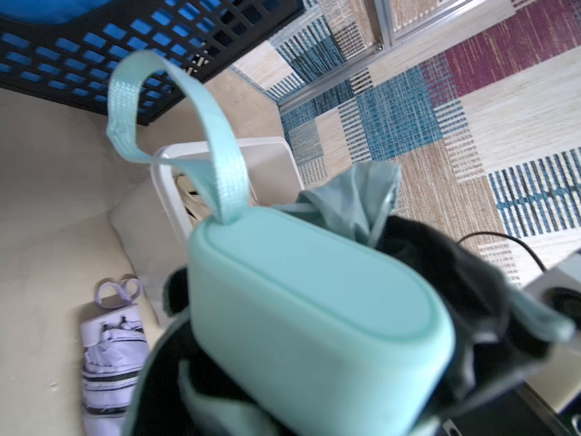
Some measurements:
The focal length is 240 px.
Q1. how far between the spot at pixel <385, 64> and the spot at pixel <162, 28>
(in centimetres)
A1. The distance separating the spot at pixel <385, 64> and the spot at pixel <162, 28> is roughly 66.8 centimeters.

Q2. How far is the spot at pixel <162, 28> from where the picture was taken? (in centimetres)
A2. The depth of the spot at pixel <162, 28> is 23.3 centimeters.

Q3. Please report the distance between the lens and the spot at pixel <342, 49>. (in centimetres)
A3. Along the camera's viewing axis, the spot at pixel <342, 49> is 69.2 centimeters out.

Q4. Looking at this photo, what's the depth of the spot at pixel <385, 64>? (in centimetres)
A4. The spot at pixel <385, 64> has a depth from the camera of 70.0 centimeters.

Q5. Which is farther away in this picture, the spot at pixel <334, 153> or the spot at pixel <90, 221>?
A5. Seen from the camera, of the spot at pixel <334, 153> and the spot at pixel <90, 221> the further one is the spot at pixel <334, 153>.

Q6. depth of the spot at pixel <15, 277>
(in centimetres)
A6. Looking through the camera, the spot at pixel <15, 277> is about 23.1 centimeters away.

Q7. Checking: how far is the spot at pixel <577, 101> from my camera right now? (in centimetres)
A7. The spot at pixel <577, 101> sits 49.7 centimeters from the camera.

